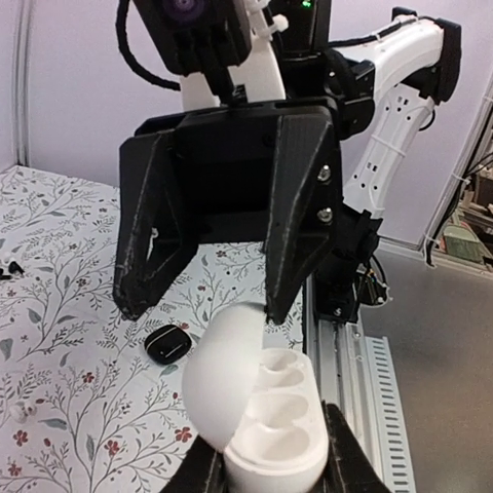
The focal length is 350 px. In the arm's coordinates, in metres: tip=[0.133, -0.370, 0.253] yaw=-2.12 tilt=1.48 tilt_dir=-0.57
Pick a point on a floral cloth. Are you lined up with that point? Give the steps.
Floral cloth: at (61, 405)
Spot straight below the gripper: (274, 419)
Error right in the image: about -0.163 m
Error up in the image: about 0.108 m
Image right, in the arm's axes = (cos(yaw), sin(yaw)) = (cos(-2.12), sin(-2.12)) = (-0.522, -0.853)
Image up, in the arm's axes = (-sin(yaw), cos(yaw)) = (0.853, -0.522)
Move = error right * image right + error up * image up = -0.163 * (-0.522, -0.853) + 0.108 * (0.853, -0.522) = (0.177, 0.083) m
Target = tip + move = (0.133, -0.370) + (0.177, 0.083) = (0.310, -0.287) m
Length of the move = sqrt(0.177^2 + 0.083^2) = 0.195 m
Lined up (within 0.02 m)? 0.195 >= 0.02, so no
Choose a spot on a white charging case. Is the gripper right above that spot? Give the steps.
White charging case: at (250, 395)
Spot straight below the gripper: (274, 419)
Error right in the image: about -0.011 m
Error up in the image: about -0.008 m (measured in the arm's xy plane; from this camera angle, the point appears above the landing spot)
Image right, in the arm's axes = (cos(yaw), sin(yaw)) = (cos(-2.12), sin(-2.12)) = (-0.522, -0.853)
Image up, in the arm's axes = (-sin(yaw), cos(yaw)) = (0.853, -0.522)
Move = error right * image right + error up * image up = -0.011 * (-0.522, -0.853) + (-0.008) * (0.853, -0.522) = (-0.001, 0.014) m
Target = tip + move = (0.133, -0.370) + (-0.001, 0.014) = (0.132, -0.356) m
Length of the move = sqrt((-0.001)^2 + 0.014^2) = 0.014 m
Lined up (within 0.02 m)? 0.014 < 0.02, so yes
